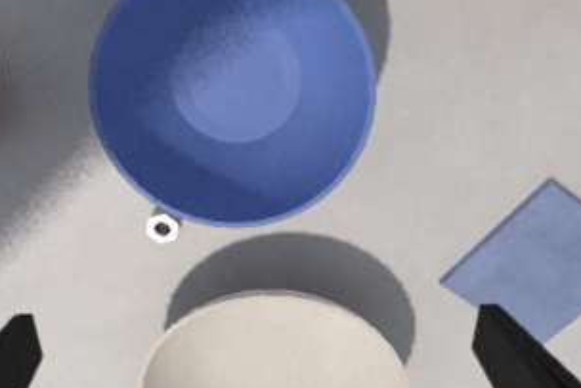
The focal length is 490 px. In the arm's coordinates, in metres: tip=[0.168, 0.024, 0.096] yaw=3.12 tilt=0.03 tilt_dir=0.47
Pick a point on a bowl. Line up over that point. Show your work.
Bowl: pixel (232, 88)
Where the gripper would land: (257, 115)
Offset right in the image ≈ -0.012 m
Offset up in the image ≈ 0.015 m
Image right, in the arm's axes = (cos(yaw), sin(yaw)) = (cos(3.12), sin(3.12)) = (-1.000, 0.022)
Image up, in the arm's axes = (-sin(yaw), cos(yaw)) = (-0.022, -1.000)
Move = offset right * image right + offset up * image up = -0.012 * (-1.000, 0.022) + 0.015 * (-0.022, -1.000) = (0.012, -0.015) m
Target = tip + move = (0.168, 0.024) + (0.012, -0.015) = (0.180, 0.009) m
Length of the move = sqrt(0.012^2 + (-0.015)^2) = 0.019 m
Already lined up (within 0.02 m)? 0.019 < 0.02, so yes
